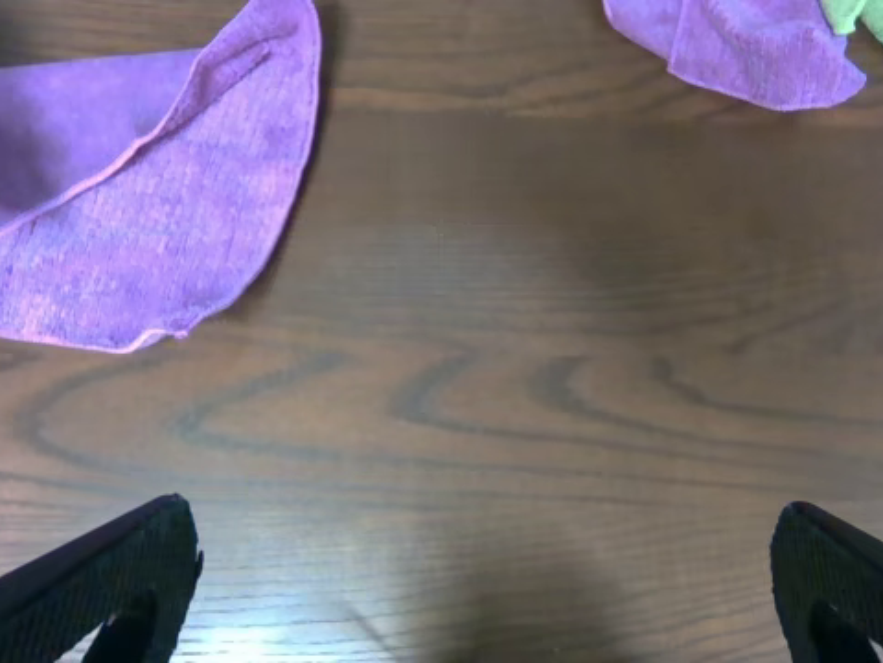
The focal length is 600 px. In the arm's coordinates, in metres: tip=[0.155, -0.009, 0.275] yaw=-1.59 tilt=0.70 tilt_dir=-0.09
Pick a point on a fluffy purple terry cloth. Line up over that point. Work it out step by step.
Fluffy purple terry cloth: pixel (118, 162)
Spot straight below the gripper: (453, 509)
Offset right in the image ≈ -0.231 m
Offset up in the image ≈ 0.222 m
Image right, in the arm's axes = (cos(yaw), sin(yaw)) = (cos(-1.59), sin(-1.59)) = (-0.019, -1.000)
Image up, in the arm's axes = (-sin(yaw), cos(yaw)) = (1.000, -0.019)
Move = offset right × image right + offset up × image up = -0.231 × (-0.019, -1.000) + 0.222 × (1.000, -0.019) = (0.226, 0.227) m
Goal = tip + move = (0.155, -0.009) + (0.226, 0.227) = (0.381, 0.218) m
Distance to move = √(0.226² + 0.227²) = 0.320 m
Lined up before the move (within 0.02 m)? 0.320 ≥ 0.02, so no
